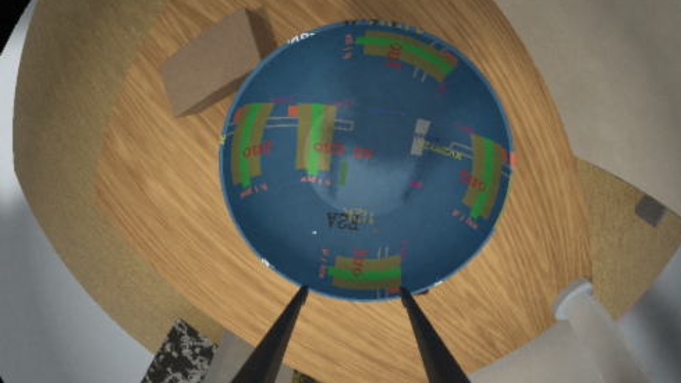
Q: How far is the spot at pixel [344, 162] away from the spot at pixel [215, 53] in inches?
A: 5.7 inches
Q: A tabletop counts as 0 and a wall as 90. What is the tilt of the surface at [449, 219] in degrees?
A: 55°
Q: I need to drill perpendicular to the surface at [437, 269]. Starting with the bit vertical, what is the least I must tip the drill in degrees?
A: 84°
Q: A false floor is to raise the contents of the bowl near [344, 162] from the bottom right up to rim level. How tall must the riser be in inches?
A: 2.7 inches
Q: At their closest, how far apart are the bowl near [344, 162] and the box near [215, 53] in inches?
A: 0.6 inches
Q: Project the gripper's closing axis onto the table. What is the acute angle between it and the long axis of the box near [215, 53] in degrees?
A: 18°
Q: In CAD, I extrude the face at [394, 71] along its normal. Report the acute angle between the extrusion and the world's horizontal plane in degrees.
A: 44°
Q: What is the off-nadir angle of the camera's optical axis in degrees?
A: 22°
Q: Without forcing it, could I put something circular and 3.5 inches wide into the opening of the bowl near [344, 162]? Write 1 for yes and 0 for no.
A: 1
